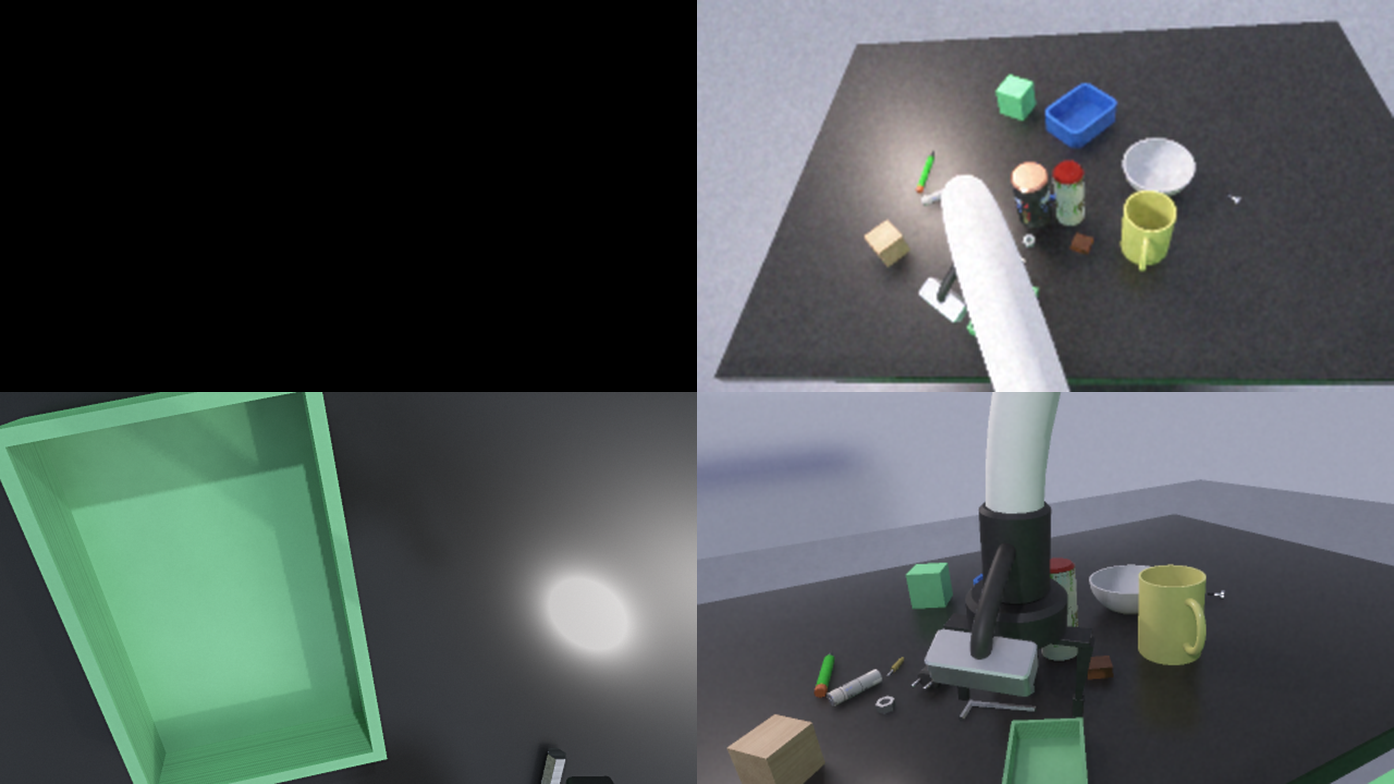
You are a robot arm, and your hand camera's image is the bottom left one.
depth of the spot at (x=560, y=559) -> Estimated at 177 millimeters.
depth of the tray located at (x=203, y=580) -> Estimated at 162 millimeters.
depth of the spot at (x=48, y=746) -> Estimated at 182 millimeters.
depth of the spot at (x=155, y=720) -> Estimated at 179 millimeters.
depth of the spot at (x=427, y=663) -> Estimated at 187 millimeters.
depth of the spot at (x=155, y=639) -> Estimated at 168 millimeters.
